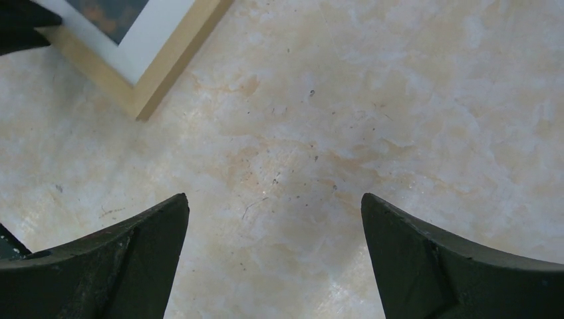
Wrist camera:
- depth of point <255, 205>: 0.258 m
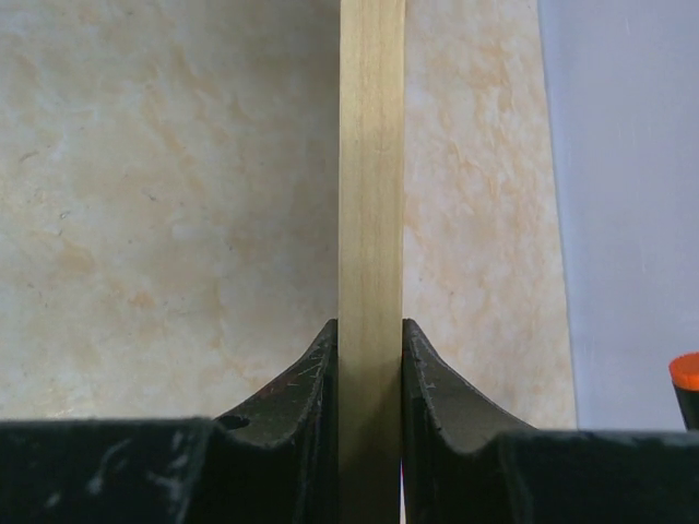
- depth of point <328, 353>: 0.112 m
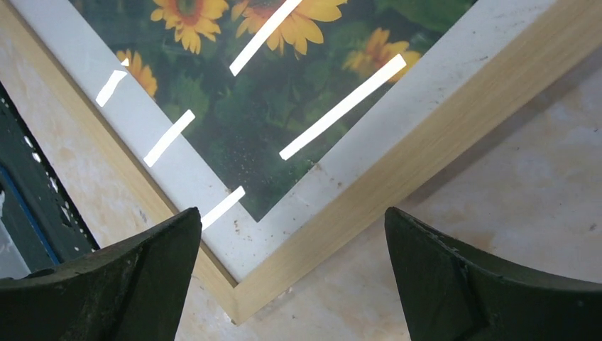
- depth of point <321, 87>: 0.157 m
